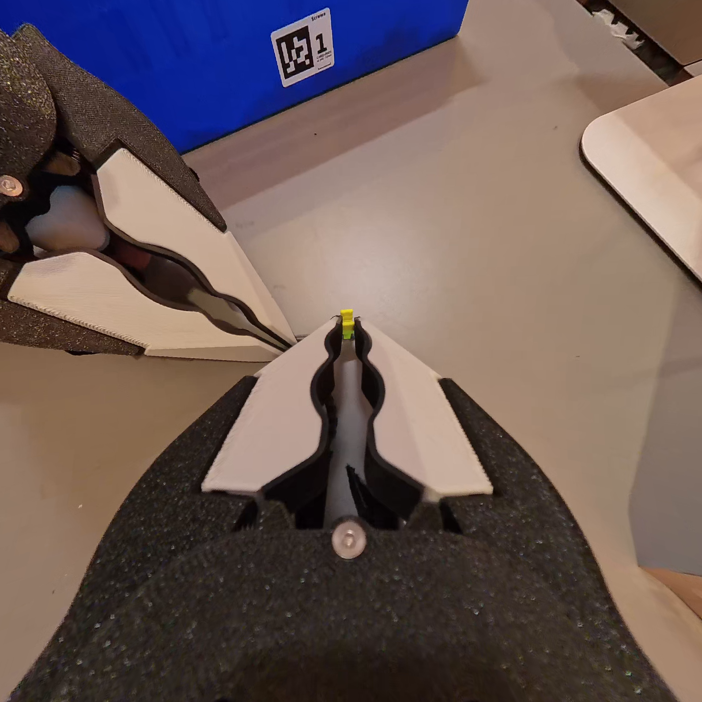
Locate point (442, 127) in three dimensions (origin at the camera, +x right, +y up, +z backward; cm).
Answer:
(6.4, 15.7, -20.7)

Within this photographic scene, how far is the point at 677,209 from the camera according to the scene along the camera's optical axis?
0.565 ft

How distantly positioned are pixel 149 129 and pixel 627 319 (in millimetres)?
237

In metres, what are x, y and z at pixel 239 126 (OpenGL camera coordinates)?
(-0.081, 0.164, -0.215)

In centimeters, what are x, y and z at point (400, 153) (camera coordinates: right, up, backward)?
(3.4, 13.6, -20.3)

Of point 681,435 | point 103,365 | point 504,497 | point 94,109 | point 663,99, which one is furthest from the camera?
point 663,99

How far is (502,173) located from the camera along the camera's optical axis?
0.19m

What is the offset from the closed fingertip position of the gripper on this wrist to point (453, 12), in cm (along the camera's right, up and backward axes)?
(7.4, 23.2, -6.2)

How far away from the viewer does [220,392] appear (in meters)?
0.16

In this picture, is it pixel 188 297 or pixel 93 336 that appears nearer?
pixel 93 336

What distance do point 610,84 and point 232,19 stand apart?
0.830ft

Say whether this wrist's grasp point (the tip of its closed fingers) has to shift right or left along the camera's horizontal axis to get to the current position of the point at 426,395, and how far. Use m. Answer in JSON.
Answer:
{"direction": "right", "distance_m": 0.022}

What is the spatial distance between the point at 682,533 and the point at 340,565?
0.575 feet

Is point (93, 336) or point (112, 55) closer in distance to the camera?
point (93, 336)

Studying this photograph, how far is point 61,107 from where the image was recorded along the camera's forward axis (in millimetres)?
94

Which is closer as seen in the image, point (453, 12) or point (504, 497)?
point (504, 497)

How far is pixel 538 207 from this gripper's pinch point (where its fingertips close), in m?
0.14

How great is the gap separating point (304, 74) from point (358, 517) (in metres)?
0.28

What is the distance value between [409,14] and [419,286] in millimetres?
195

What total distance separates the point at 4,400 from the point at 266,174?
0.21 meters

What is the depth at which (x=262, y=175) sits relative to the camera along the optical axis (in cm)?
20.4

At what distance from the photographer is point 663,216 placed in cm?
17.1

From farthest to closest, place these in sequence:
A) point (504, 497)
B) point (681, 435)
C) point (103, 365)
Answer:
point (103, 365)
point (681, 435)
point (504, 497)

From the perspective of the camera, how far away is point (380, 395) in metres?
0.09

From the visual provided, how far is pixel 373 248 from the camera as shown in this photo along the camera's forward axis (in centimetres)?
18.3

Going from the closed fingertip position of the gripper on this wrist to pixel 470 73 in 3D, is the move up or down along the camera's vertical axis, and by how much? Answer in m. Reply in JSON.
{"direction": "up", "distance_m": 0.193}

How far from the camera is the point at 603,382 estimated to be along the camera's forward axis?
0.15 m
